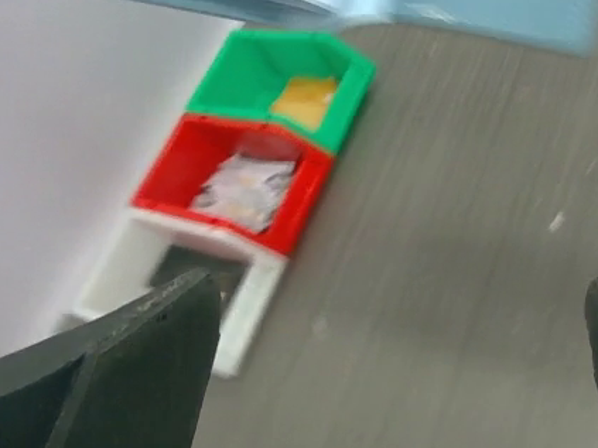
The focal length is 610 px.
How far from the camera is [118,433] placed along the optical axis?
105 millimetres

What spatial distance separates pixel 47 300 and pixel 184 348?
690 millimetres

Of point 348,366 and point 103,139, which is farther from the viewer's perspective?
point 103,139

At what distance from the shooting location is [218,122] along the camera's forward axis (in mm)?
669

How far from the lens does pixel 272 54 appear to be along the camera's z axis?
72.9 cm

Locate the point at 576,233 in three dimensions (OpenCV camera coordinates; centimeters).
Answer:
(23.8, 0.9, 49.3)

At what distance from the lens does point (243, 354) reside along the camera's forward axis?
0.610 meters

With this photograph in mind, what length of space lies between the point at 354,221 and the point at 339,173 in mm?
65

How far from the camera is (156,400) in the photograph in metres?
0.119

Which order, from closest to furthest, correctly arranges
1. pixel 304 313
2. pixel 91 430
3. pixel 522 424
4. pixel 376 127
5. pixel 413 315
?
1. pixel 91 430
2. pixel 522 424
3. pixel 413 315
4. pixel 304 313
5. pixel 376 127

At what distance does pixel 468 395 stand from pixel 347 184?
0.257 meters

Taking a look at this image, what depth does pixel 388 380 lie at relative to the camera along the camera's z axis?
0.523 metres

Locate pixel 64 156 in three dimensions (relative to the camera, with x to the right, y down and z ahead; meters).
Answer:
(-0.261, -0.078, 0.750)

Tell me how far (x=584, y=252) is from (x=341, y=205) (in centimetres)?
25.1

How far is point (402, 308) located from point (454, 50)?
0.302m

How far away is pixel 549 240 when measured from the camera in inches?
19.78

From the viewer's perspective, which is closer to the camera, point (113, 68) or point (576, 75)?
point (576, 75)

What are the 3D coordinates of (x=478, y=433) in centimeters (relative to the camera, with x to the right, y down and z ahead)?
(14.1, 16.4, 46.4)

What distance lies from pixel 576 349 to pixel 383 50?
41.5 cm

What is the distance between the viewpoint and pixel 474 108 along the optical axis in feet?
1.992

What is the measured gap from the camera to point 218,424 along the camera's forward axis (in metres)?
0.589

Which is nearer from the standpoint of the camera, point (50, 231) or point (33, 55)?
point (33, 55)

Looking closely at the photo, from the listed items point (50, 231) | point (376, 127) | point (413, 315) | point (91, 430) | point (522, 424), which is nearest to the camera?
point (91, 430)
